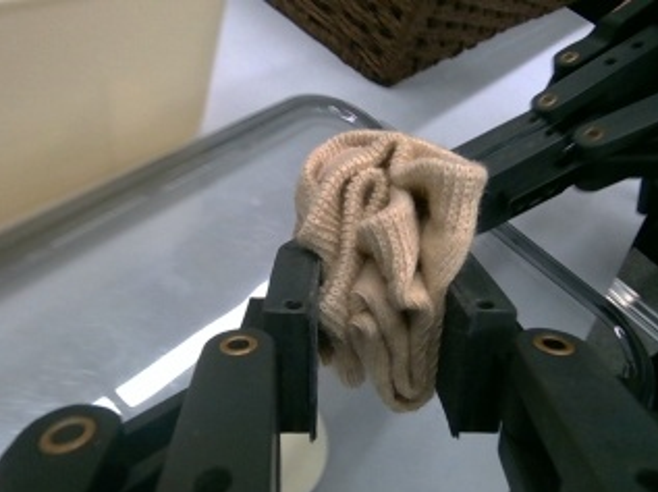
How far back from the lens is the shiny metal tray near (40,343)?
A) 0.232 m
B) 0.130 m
B
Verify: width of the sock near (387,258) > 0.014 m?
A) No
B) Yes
B
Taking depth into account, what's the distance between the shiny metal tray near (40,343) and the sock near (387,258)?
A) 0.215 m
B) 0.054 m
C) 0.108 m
C
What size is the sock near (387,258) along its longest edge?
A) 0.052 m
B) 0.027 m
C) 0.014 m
A
